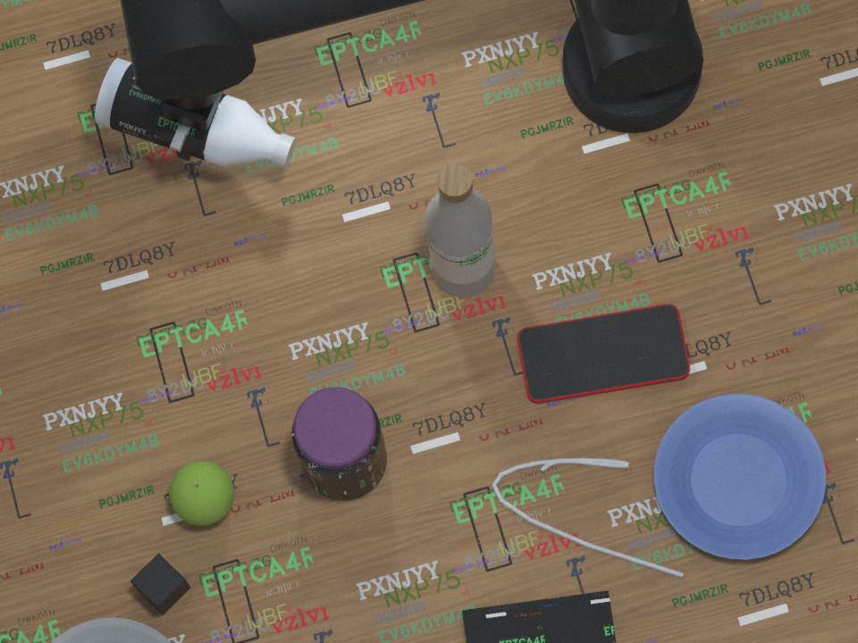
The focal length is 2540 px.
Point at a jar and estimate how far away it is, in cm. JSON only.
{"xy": [340, 443], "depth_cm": 224.0}
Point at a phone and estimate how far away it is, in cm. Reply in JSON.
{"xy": [603, 354], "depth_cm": 237.1}
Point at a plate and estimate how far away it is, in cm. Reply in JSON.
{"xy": [740, 476], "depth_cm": 233.3}
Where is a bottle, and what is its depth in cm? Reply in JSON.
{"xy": [215, 145], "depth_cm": 234.4}
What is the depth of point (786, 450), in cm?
233.5
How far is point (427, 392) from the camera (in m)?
2.377
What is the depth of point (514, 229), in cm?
242.3
